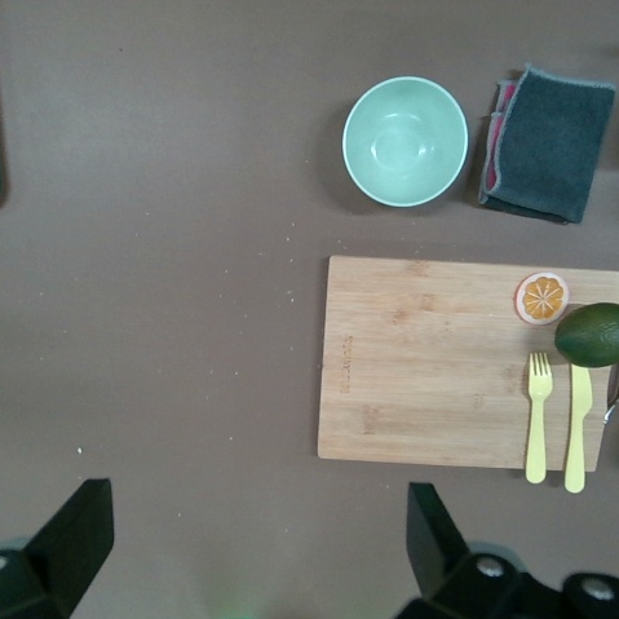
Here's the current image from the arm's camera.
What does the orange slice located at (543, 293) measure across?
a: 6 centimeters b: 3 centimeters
a
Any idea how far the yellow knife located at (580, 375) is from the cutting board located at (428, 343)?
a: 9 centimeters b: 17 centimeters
b
